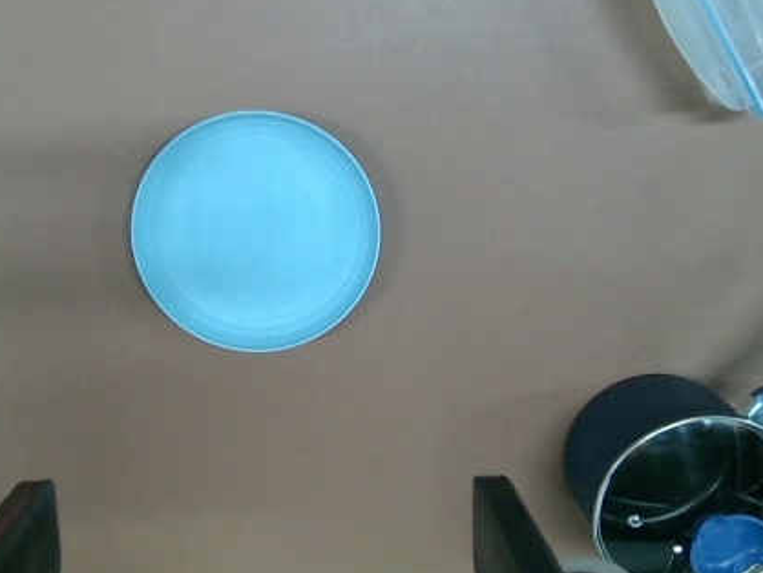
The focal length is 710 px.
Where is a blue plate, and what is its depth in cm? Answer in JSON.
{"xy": [256, 214], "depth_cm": 58.3}
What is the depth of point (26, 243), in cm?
58.7
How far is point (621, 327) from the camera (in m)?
0.612
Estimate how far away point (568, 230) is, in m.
0.591
